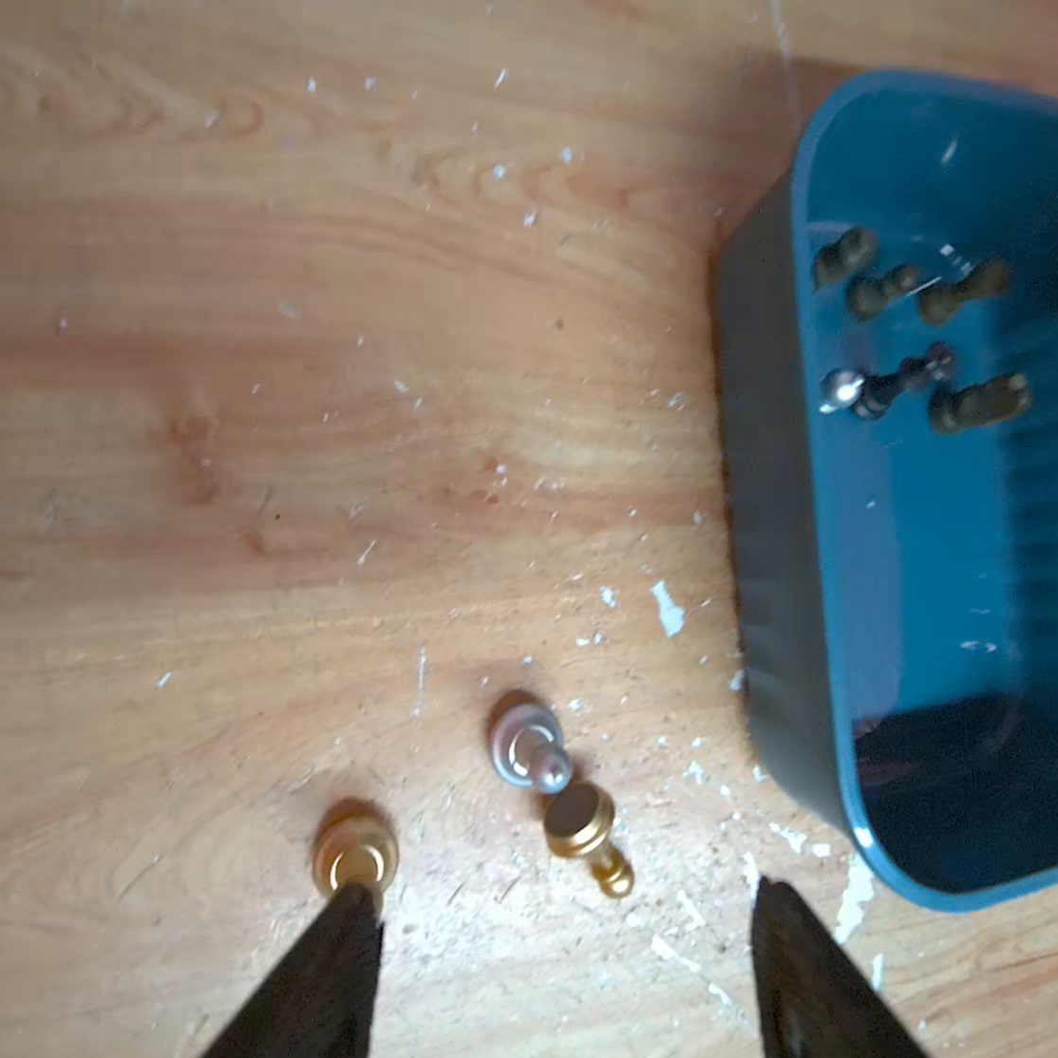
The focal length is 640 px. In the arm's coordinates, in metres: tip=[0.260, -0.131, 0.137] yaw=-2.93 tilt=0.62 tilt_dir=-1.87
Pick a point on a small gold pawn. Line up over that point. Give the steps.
Small gold pawn: pixel (580, 813)
Where the gripper would land: (436, 739)
Offset right in the image ~ 0.043 m
Offset up in the image ~ -0.022 m
Image right, in the arm's axes = (cos(yaw), sin(yaw)) = (cos(-2.93), sin(-2.93)) = (-0.978, -0.210)
Image up, in the arm's axes = (-sin(yaw), cos(yaw)) = (0.210, -0.978)
Move = offset right * image right + offset up * image up = 0.043 * (-0.978, -0.210) + (-0.022) * (0.210, -0.978) = (-0.047, 0.012) m
New position = tip + move = (0.260, -0.131) + (-0.047, 0.012) = (0.213, -0.119) m
Distance to move = sqrt((-0.047)**2 + 0.012**2) = 0.049 m
Lined up before the move (within 0.02 m)? 0.049 >= 0.02, so no
